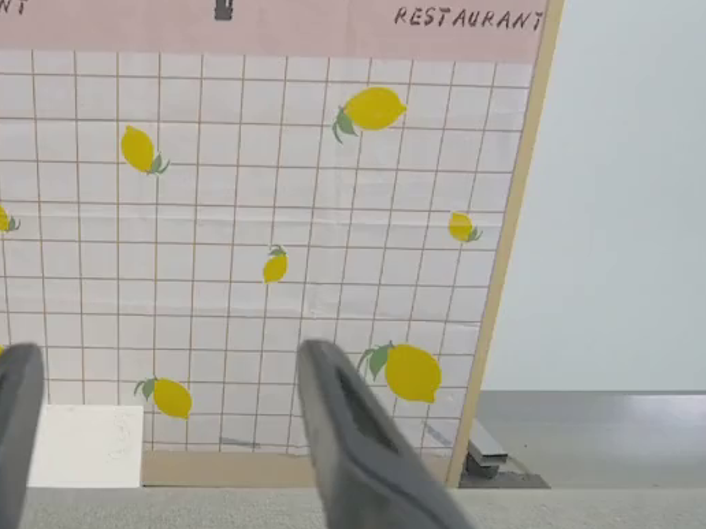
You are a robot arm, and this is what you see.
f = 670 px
Relative to the camera, the point at (561, 522) sits at a depth of 46 cm.
Relative to the camera, the point at (323, 390) sits at a depth of 10 cm.
Relative to the camera, the point at (512, 234) sits at a depth of 96 cm.
Relative to the camera, the point at (578, 131) sits at a depth of 116 cm.
Relative to the camera, the point at (545, 364) sits at a depth of 129 cm.
Relative to the camera, the point at (427, 316) sits at a depth of 97 cm.
The point at (151, 461) appears at a camera distance of 94 cm.
In the real scene, the point at (323, 390) and the point at (151, 461) are separated by 93 cm, point to point.
